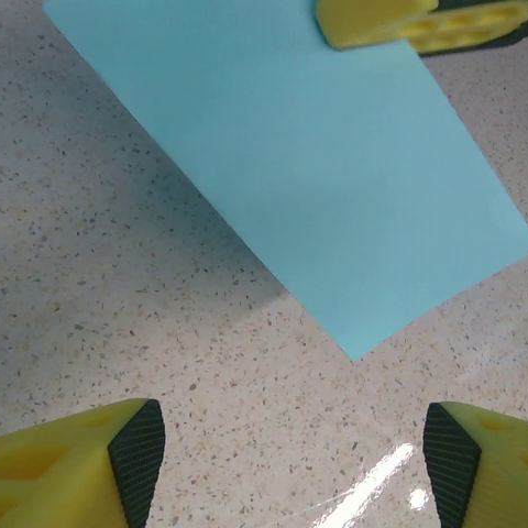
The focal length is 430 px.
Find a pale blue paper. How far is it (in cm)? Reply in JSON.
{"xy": [336, 158], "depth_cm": 15.5}
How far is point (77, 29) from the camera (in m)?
0.151
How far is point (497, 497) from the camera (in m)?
0.062
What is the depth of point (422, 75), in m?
0.142
